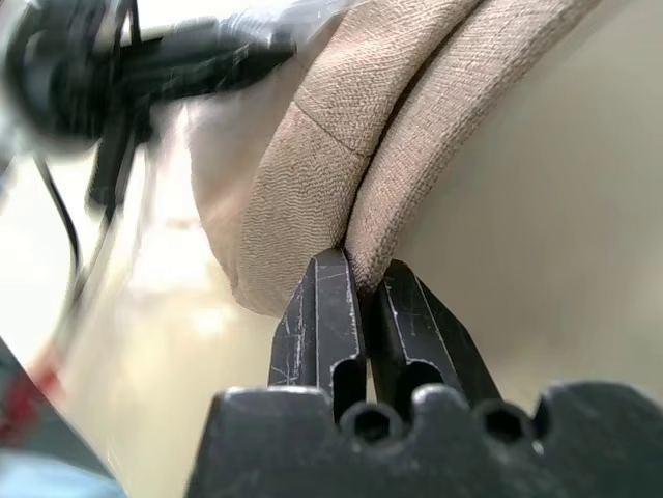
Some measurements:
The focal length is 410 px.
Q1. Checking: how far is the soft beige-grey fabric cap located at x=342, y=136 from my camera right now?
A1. About 91 mm from the camera.

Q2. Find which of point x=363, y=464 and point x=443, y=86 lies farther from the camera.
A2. That would be point x=443, y=86.

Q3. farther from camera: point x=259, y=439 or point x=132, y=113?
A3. Point x=132, y=113 is further away.

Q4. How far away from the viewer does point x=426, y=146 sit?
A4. Looks like 73 mm.

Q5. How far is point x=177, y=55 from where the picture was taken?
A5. Point x=177, y=55 sits about 155 mm away.

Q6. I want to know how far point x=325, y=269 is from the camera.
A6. Close to 80 mm.

